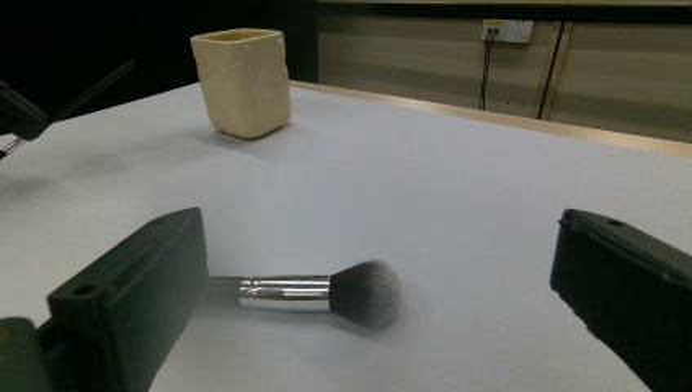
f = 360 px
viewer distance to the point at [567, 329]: 18.5 centimeters
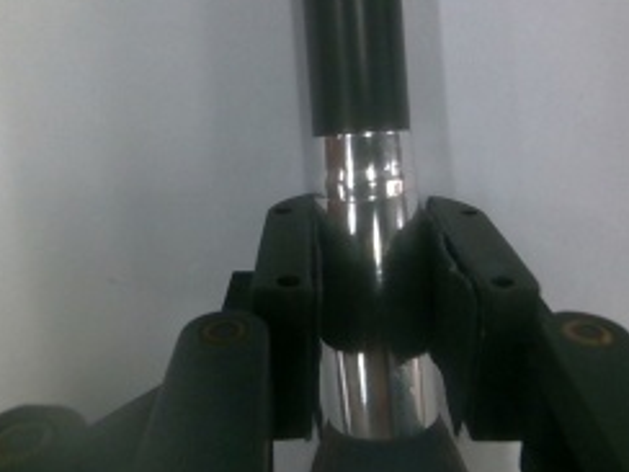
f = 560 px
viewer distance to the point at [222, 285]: 11.3 centimeters
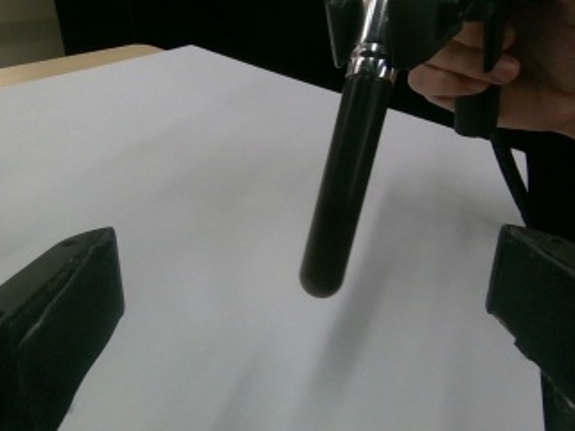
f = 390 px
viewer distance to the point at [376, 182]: 36.1 centimeters
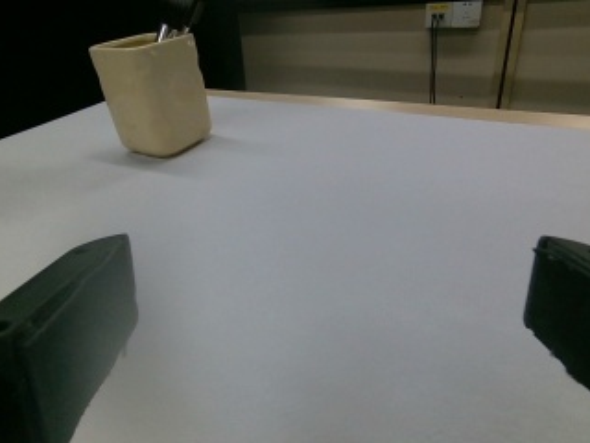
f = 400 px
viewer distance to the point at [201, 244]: 27.7 centimeters
